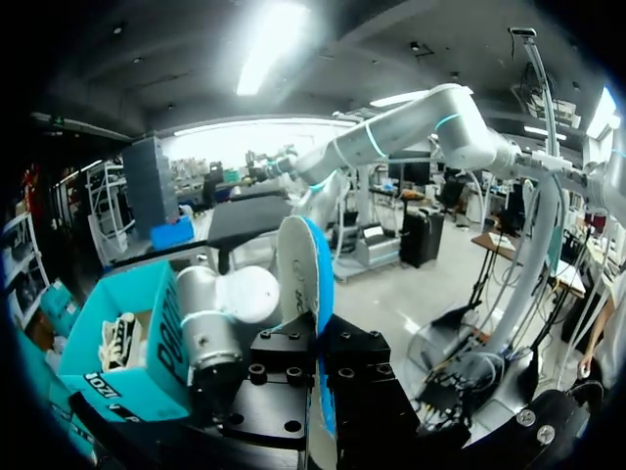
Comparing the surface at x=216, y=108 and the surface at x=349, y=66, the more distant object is the surface at x=216, y=108.
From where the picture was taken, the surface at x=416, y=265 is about 6.8 ft away.
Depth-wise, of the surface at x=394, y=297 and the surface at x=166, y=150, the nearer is the surface at x=394, y=297.
